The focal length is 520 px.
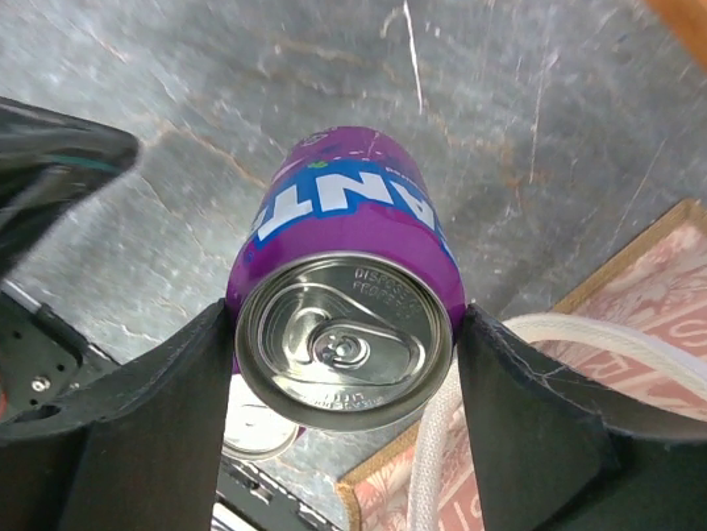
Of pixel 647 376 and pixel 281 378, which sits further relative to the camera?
pixel 647 376

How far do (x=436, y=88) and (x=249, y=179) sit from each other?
0.459 feet

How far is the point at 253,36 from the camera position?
1.088ft

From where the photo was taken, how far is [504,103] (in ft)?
1.107

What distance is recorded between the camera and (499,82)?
0.334 meters

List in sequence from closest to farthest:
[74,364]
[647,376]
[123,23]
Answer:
[647,376] < [123,23] < [74,364]

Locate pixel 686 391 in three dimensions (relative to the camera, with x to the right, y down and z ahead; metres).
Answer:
(0.136, 0.052, 0.208)

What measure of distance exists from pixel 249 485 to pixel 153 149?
274 millimetres

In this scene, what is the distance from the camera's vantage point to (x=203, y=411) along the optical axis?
11.0 cm

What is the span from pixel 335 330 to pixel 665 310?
235 mm

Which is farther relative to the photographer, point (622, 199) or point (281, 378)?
point (622, 199)

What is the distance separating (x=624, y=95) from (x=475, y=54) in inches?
4.00

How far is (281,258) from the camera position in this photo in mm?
121

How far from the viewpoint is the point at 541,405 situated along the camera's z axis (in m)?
0.083

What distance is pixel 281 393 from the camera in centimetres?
13.4

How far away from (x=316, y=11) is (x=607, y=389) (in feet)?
1.011

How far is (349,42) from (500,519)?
30.1 cm

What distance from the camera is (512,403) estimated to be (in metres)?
0.098

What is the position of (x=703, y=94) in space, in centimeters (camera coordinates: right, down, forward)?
(22.8, -11.2, 33.1)

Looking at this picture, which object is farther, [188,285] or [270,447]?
[188,285]

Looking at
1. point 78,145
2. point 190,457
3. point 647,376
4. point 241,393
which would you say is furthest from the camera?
point 241,393

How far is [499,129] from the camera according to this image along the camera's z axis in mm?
342

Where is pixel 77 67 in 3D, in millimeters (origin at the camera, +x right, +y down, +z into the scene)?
(-185, -132, 340)
